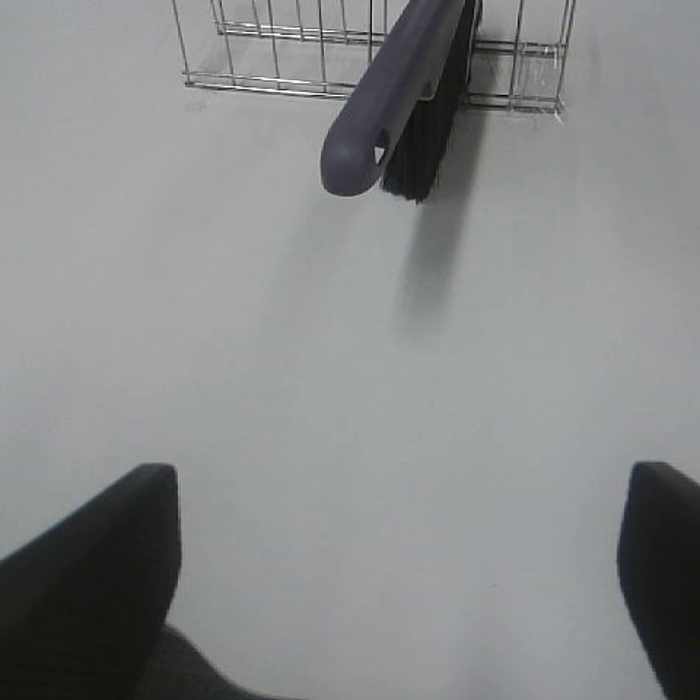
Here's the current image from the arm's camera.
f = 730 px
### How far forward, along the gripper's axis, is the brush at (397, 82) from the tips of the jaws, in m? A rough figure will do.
The brush at (397, 82): 0.28 m.

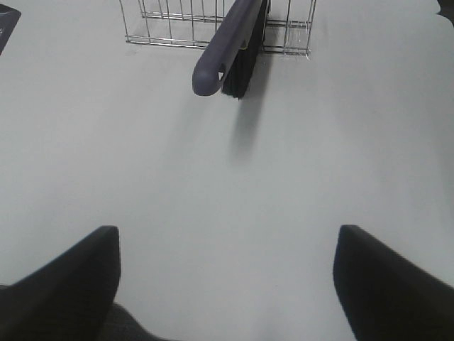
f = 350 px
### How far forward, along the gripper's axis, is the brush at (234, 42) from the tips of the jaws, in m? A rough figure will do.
The brush at (234, 42): 0.29 m.

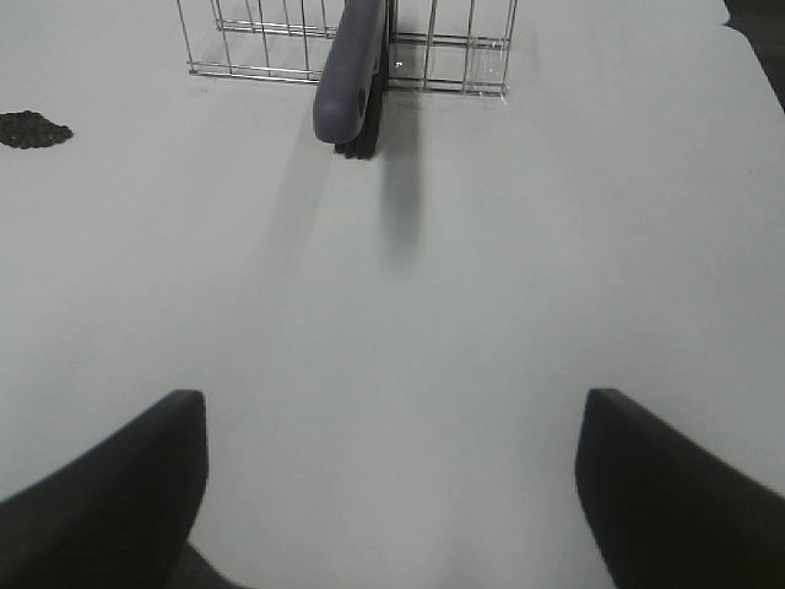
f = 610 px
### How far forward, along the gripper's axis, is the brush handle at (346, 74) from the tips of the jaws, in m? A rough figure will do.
The brush handle at (346, 74): 0.27 m.

